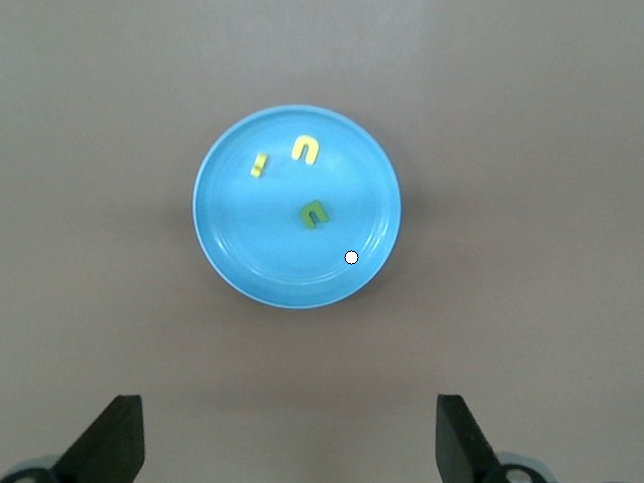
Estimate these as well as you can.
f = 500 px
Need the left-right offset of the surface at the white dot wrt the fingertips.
Right: 3.9cm.

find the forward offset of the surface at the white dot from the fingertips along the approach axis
Around 33.8cm.

